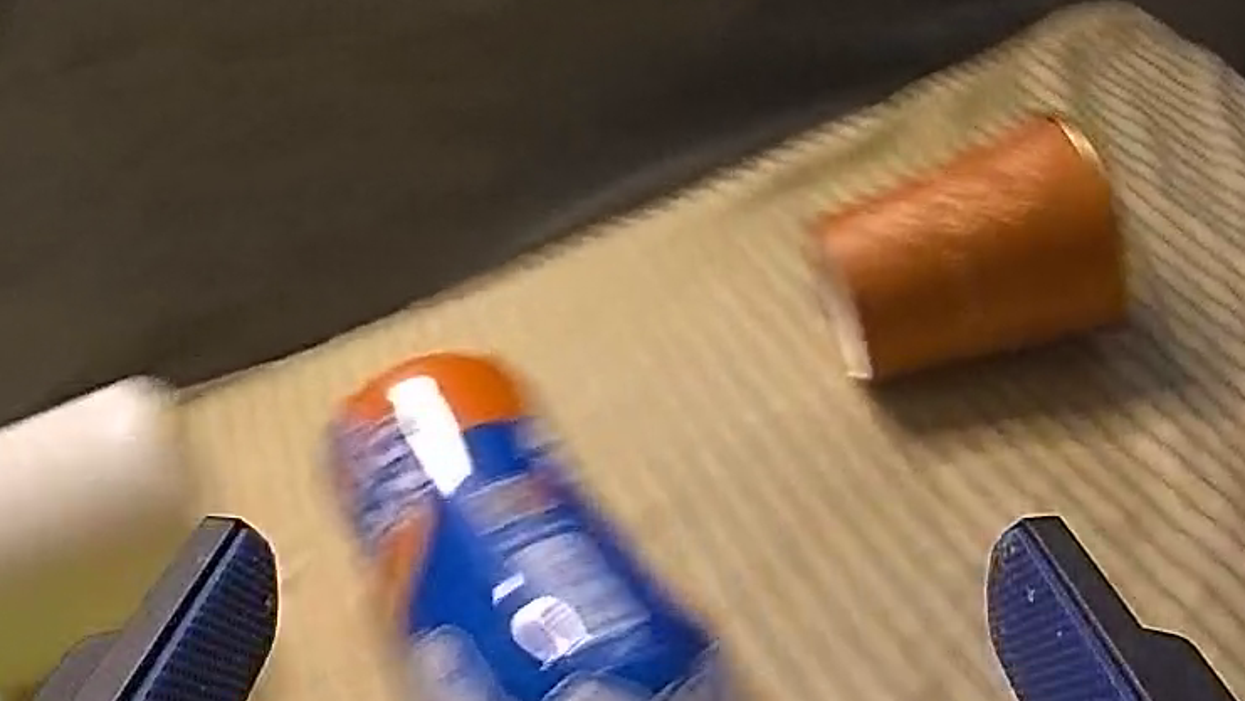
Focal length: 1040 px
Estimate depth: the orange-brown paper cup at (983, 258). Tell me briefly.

The distance between the lens and the orange-brown paper cup at (983, 258) is 283 mm.

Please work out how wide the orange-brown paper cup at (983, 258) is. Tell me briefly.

The orange-brown paper cup at (983, 258) measures 58 mm across.

